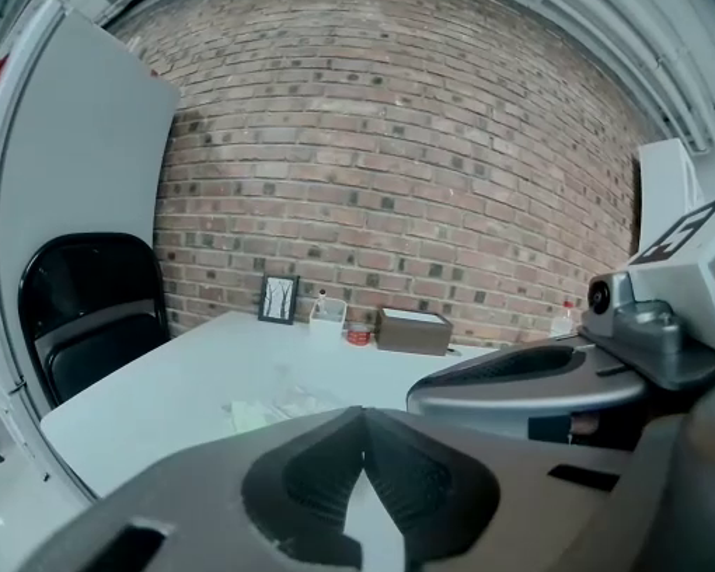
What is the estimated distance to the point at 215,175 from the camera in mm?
587

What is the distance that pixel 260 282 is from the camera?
2.114 feet

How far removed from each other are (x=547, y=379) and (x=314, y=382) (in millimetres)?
373

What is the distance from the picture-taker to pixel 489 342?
681 mm

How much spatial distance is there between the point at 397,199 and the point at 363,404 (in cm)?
54.9

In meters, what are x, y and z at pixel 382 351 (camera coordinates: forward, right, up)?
(0.540, 0.065, -0.173)

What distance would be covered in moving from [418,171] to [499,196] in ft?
0.945

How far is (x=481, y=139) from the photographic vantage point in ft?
1.872

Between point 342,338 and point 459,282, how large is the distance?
1.346ft

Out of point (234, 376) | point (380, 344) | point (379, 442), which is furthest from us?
point (380, 344)

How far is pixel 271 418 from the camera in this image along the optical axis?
186mm

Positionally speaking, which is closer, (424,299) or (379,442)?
(379,442)

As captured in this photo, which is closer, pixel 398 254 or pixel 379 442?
pixel 379 442

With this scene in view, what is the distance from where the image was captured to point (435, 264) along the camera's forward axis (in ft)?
2.096

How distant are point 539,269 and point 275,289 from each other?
92.0cm

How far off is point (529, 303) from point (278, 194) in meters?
0.942

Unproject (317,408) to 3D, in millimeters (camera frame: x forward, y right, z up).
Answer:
(215, -46, -139)

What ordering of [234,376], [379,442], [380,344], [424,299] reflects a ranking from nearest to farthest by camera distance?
[379,442], [234,376], [380,344], [424,299]

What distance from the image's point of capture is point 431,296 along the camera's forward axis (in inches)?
25.78

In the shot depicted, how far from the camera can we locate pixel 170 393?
0.806ft

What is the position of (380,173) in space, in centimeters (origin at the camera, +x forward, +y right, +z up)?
(59.4, 6.7, 33.7)

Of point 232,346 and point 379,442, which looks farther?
point 232,346

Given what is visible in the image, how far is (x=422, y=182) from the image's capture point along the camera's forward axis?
59.8 cm
